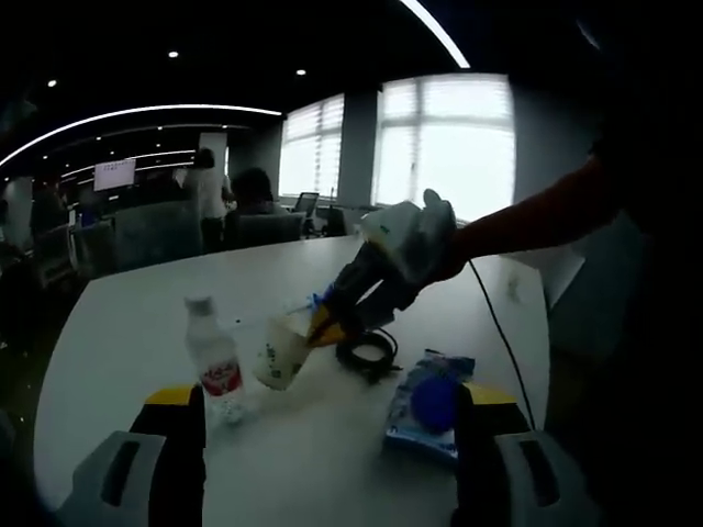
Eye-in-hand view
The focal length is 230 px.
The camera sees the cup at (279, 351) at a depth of 26cm.
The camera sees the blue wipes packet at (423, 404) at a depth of 29cm.
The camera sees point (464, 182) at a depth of 216cm.
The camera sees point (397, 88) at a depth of 238cm.
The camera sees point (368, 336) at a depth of 45cm.
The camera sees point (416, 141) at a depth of 246cm.
